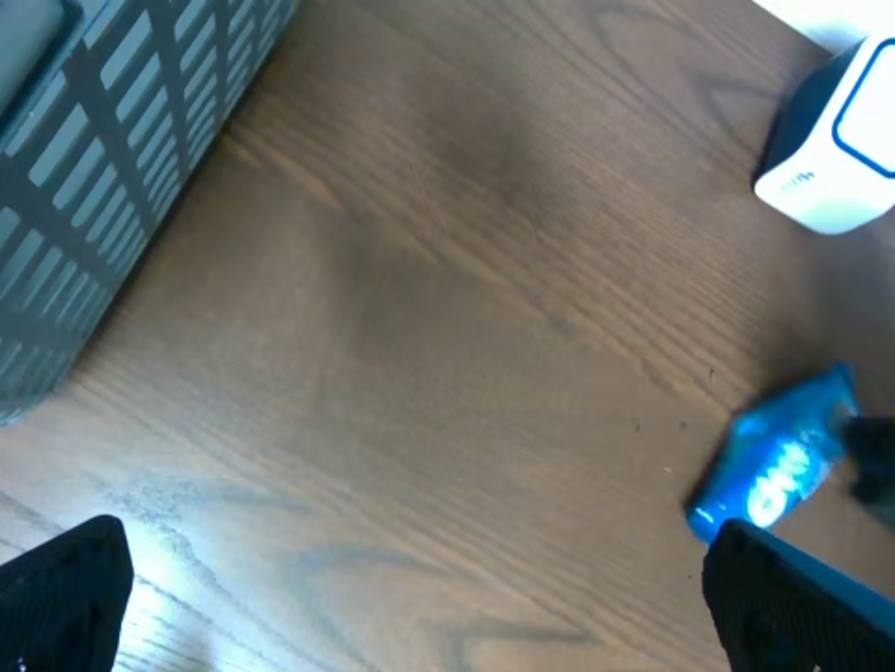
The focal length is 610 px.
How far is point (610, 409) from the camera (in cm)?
43.9
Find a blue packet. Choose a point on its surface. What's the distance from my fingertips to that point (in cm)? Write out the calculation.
Where the fingertips would meet: at (408, 551), depth ≈ 9.5 cm
Blue packet: at (780, 454), depth ≈ 42.8 cm
Forward = object depth − fingertip depth = 42.8 − 9.5 = 33.3 cm
Right of the fingertips ≈ 26.2 cm
Down from the fingertips ≈ 5.0 cm
Total distance = √(forward² + right² + down²) = √(33.3² + 26.2² + 5.0²) = 42.7 cm
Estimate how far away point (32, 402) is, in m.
0.31
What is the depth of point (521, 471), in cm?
41.9
